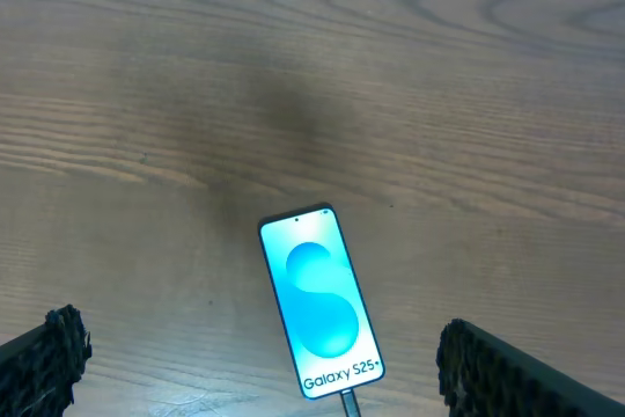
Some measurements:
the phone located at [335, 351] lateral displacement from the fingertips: Right by 0.063 metres
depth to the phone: 0.323 metres
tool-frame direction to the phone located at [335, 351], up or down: Down
